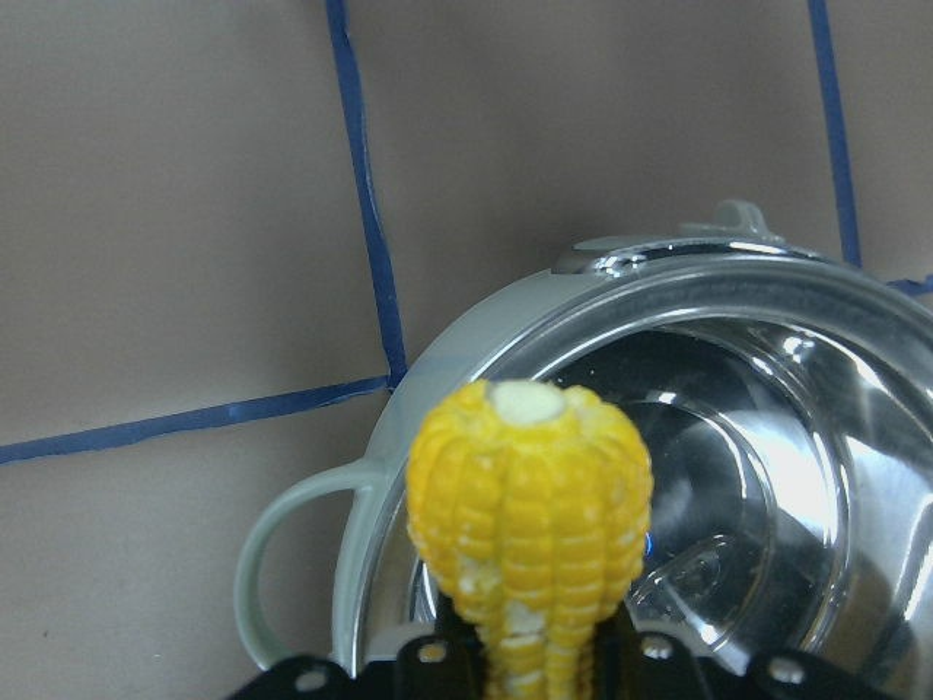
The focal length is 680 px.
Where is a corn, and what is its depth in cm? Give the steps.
Position in the image: (529, 474)
Endpoints: (413, 540), (643, 540)
Size in pixels = 643 − 413 = 230 px
Actual size ≈ 4.1 cm
Depth = focal length × actual size ÷ size in pixels = 680 × 4.1 ÷ 230 = 12.1 cm
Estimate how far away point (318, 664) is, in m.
0.109
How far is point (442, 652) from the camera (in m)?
0.114
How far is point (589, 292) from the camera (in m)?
0.199
